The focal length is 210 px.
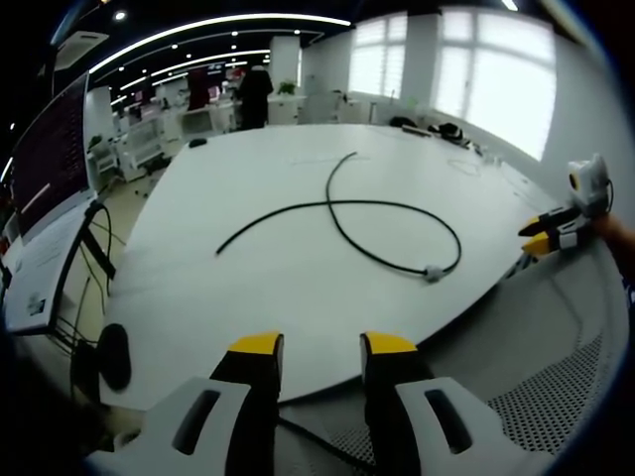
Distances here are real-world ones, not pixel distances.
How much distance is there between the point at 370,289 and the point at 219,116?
2.361 m

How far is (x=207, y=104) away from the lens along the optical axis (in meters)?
1.643

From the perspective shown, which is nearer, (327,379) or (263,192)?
(327,379)

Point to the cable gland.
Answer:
(432,271)

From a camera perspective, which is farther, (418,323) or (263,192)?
(263,192)

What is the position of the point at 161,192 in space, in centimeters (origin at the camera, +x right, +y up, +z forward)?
(-47.6, 13.7, 48.1)

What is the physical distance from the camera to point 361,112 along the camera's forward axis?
2.928 m

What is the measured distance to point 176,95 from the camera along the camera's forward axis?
3.544m

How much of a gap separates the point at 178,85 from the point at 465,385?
6.649m

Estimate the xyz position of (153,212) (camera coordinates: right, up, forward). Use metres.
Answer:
(-0.426, 0.067, 0.404)

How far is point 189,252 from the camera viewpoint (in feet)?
1.044

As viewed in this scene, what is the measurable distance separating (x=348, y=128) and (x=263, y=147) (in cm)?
57.3

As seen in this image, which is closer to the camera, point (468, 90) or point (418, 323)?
point (418, 323)

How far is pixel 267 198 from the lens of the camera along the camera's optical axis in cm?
45.2

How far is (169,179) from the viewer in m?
0.542

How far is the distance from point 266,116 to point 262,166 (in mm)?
2503

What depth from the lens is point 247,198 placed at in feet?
1.478

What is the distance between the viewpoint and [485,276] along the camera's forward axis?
0.304 m
